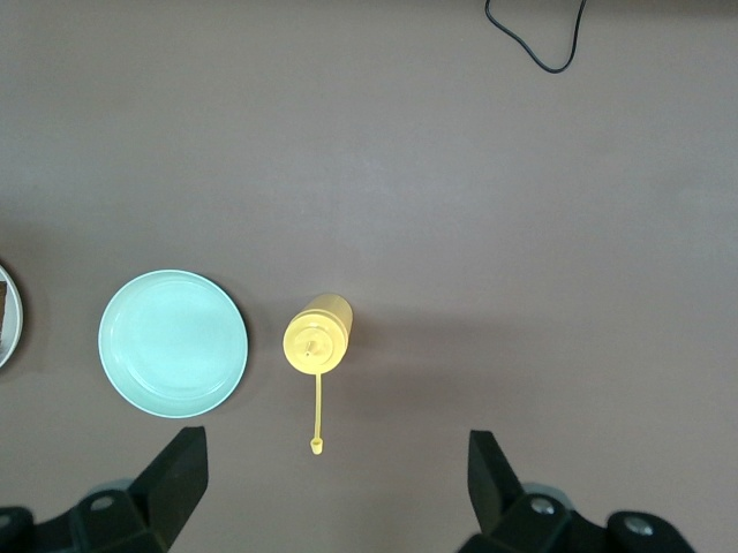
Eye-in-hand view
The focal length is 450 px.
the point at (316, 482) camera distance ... 61.8 cm.
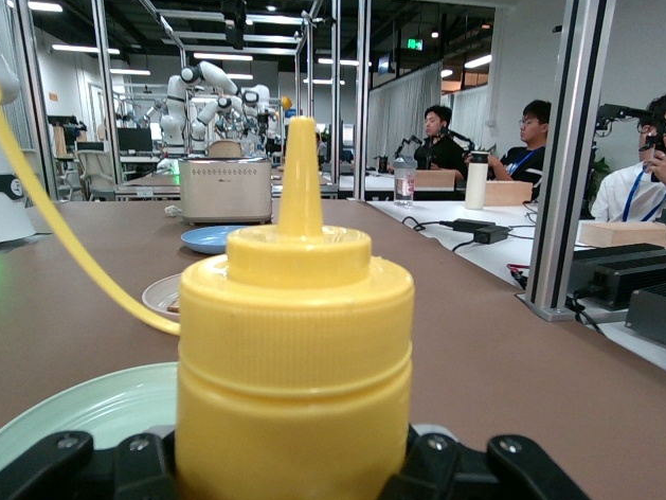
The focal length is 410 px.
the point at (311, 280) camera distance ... 8.7 cm.
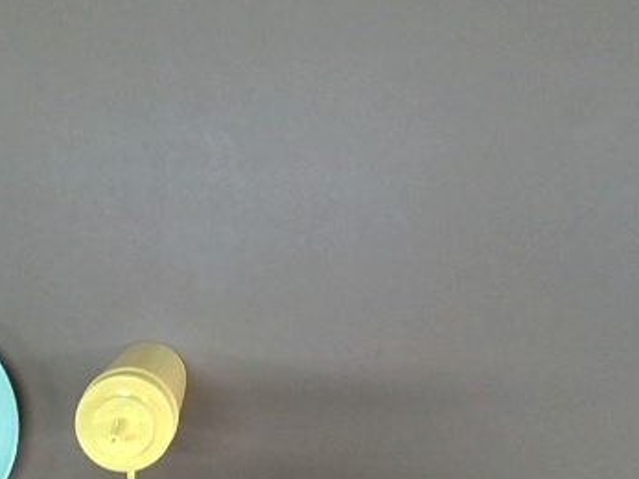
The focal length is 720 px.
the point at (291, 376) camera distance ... 59.7 cm.
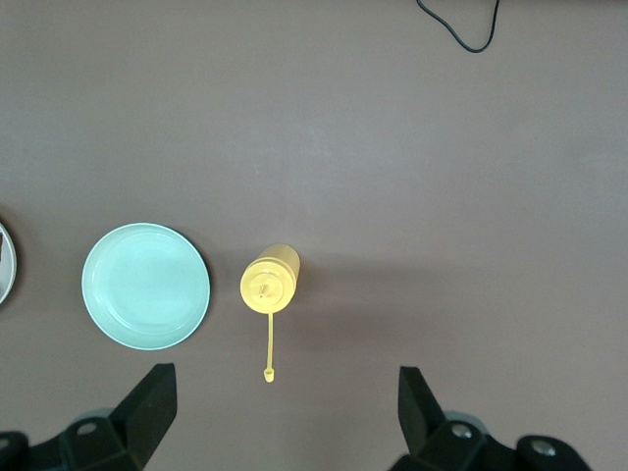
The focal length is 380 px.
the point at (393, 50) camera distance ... 56.1 cm.
